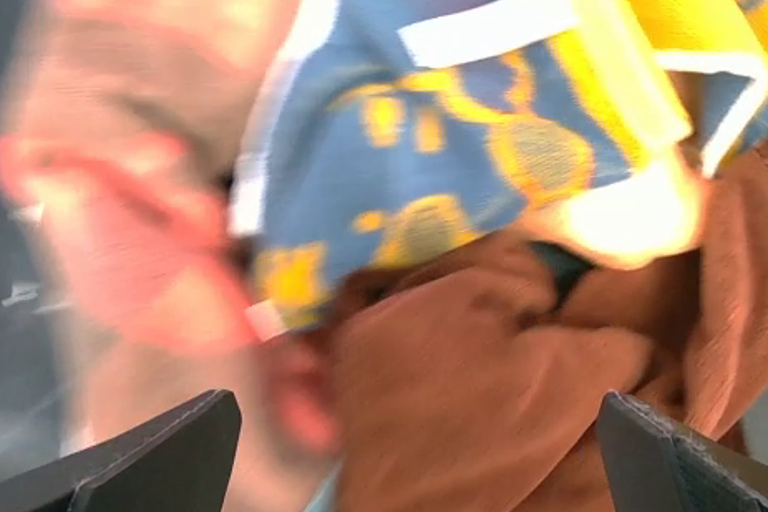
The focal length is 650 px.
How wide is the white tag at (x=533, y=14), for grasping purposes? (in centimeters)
1.8 cm
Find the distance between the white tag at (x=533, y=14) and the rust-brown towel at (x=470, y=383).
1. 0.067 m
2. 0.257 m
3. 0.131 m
3
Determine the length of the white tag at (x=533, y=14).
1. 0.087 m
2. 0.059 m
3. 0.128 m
2
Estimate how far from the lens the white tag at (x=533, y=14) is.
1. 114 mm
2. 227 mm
2
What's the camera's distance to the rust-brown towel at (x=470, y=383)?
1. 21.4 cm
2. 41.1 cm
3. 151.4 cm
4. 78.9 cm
1
